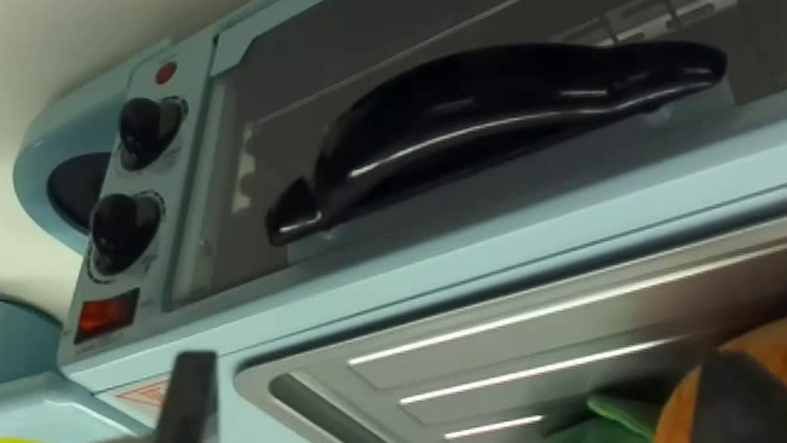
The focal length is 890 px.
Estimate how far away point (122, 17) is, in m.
0.461
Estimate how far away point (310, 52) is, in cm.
36.7
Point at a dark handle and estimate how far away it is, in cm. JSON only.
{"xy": [488, 103], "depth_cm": 24.5}
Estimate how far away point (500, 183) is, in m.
0.255
